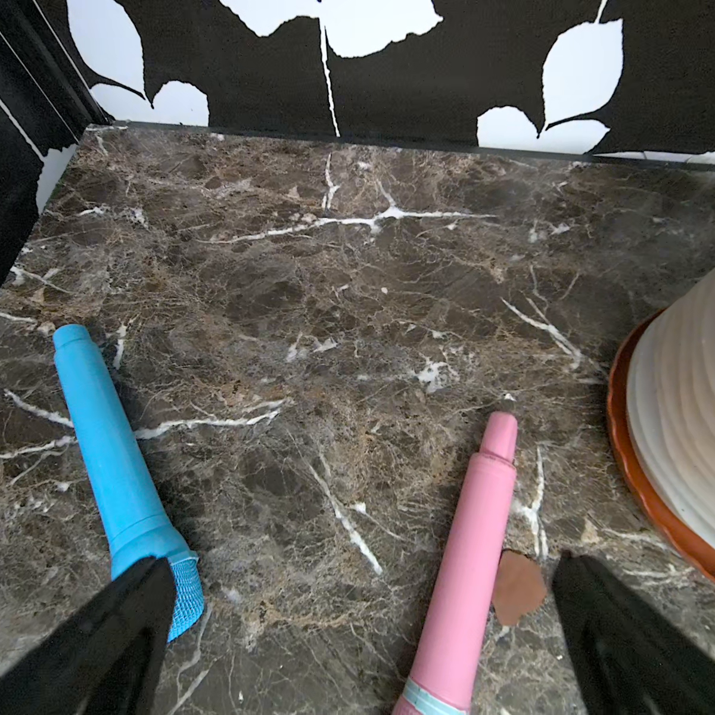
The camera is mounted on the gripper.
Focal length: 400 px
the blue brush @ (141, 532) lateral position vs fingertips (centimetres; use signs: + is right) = -13.7
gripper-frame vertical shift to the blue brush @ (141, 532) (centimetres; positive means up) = -12.0
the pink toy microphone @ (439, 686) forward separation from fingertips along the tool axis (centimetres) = 5.4
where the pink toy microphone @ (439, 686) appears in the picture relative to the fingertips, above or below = below
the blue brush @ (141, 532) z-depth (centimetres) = 24.7
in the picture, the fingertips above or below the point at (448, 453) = below
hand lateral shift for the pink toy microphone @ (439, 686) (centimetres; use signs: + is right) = +4.1
